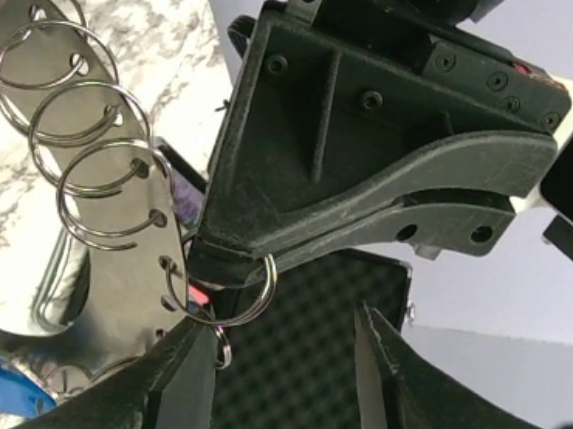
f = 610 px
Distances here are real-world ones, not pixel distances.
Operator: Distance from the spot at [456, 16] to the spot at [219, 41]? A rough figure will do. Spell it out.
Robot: fifty-four centimetres
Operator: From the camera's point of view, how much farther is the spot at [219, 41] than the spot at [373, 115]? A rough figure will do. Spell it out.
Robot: fifty-six centimetres
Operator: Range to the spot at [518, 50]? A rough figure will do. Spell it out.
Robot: sixty-three centimetres
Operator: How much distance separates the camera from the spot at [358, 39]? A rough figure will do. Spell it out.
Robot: nineteen centimetres
